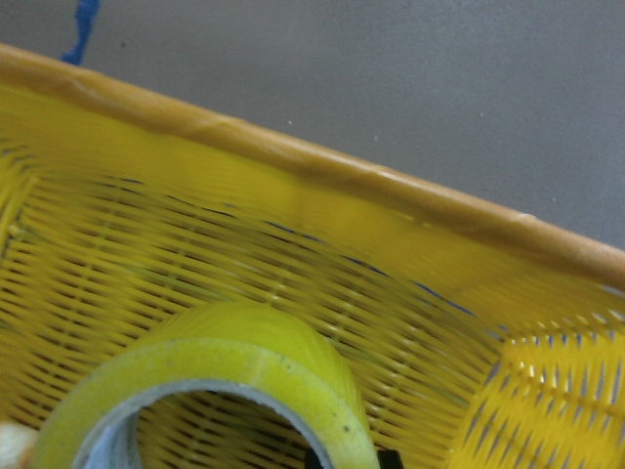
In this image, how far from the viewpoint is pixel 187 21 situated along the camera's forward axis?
20.1 centimetres

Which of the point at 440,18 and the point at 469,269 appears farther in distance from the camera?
the point at 440,18

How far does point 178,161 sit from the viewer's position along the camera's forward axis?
0.155 metres

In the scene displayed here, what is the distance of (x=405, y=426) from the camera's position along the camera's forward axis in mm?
189

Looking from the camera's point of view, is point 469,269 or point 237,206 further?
point 237,206

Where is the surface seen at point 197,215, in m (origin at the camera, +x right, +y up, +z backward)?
(-0.049, 0.007, -0.191)

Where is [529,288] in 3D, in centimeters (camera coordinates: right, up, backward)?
(7.2, -1.9, -15.0)

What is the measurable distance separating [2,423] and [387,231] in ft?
0.577

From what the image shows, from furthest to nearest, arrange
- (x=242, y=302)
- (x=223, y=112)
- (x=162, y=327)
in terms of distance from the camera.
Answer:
(x=223, y=112) → (x=242, y=302) → (x=162, y=327)

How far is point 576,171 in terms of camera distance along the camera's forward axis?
0.192 metres

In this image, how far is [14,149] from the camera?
182mm

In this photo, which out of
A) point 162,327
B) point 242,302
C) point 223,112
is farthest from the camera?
point 223,112

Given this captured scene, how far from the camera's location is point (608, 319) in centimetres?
14.6

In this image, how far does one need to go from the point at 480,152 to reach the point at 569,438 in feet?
0.370

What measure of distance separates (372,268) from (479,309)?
0.044 m

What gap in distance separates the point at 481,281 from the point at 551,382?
4.5 centimetres

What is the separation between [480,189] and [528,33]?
0.069m

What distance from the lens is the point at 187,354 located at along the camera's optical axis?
0.121 m

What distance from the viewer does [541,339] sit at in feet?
0.553

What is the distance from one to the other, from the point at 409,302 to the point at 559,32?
0.130 metres

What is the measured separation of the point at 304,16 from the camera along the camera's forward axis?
0.197m

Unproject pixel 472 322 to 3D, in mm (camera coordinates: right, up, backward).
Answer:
(64, -37, -184)

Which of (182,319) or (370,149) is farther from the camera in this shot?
(370,149)
